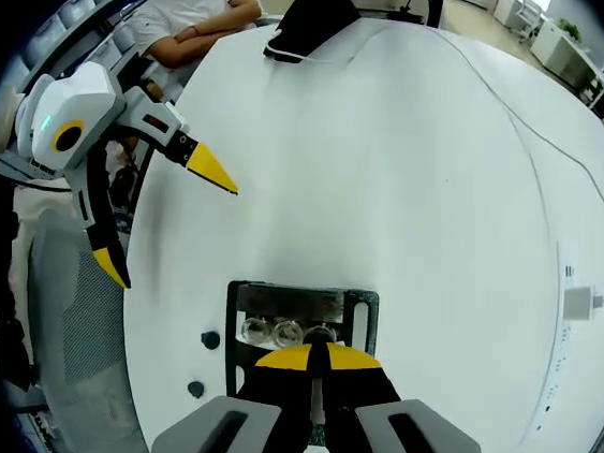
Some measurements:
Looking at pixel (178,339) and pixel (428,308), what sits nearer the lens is pixel (428,308).
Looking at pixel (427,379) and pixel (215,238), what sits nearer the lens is pixel (427,379).
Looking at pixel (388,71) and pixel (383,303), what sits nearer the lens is pixel (383,303).
